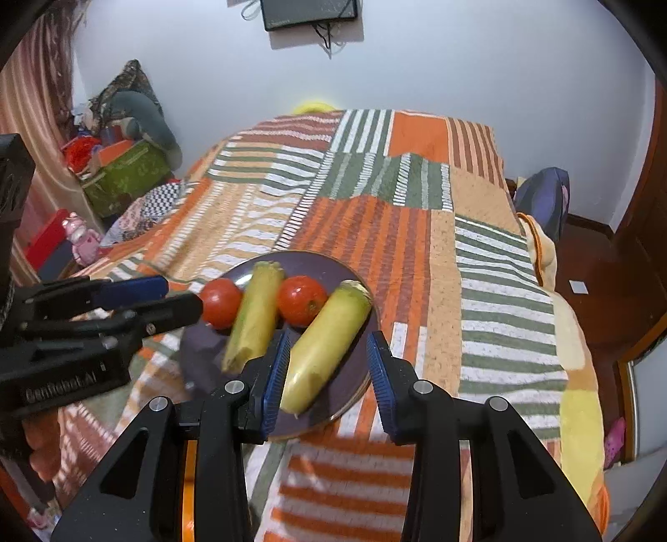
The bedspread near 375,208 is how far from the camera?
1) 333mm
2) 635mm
1
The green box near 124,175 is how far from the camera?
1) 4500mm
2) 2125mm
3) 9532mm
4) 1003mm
4
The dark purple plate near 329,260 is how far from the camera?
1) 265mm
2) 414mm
1
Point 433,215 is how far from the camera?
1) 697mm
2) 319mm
2
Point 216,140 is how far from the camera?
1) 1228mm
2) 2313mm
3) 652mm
1
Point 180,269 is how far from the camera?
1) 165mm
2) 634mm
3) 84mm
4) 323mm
4
